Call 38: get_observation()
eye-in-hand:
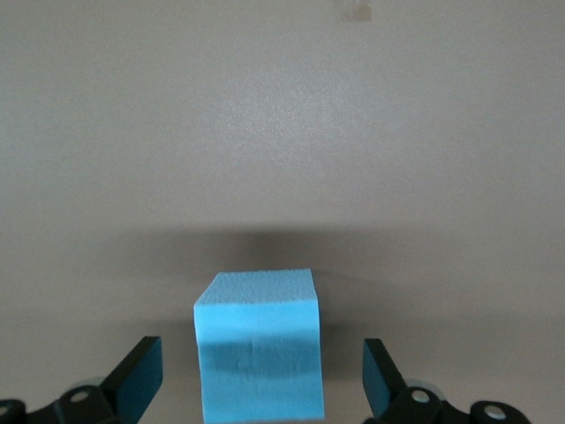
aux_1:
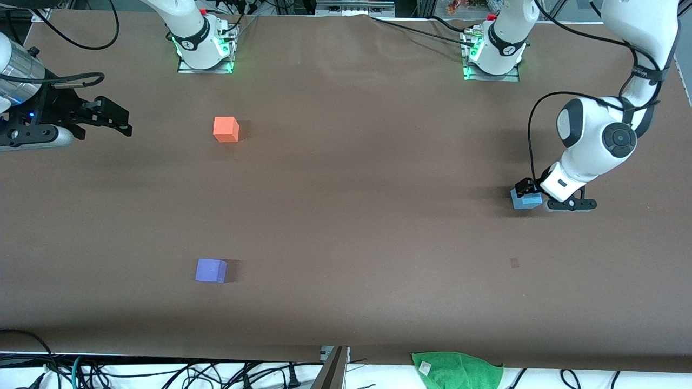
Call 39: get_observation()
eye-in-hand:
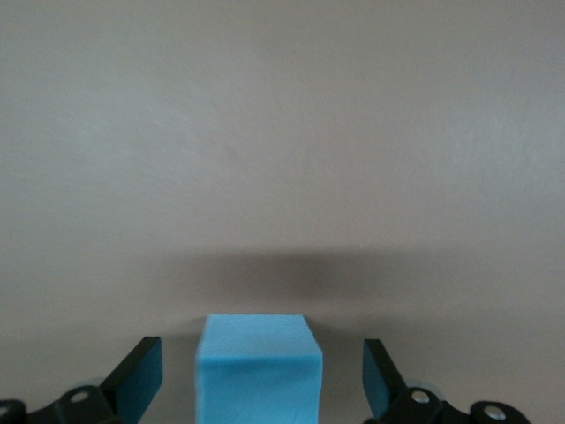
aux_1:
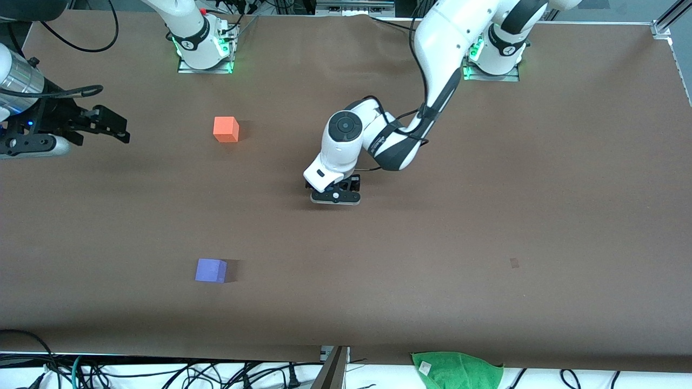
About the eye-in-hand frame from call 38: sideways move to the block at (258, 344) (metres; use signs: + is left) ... +0.001
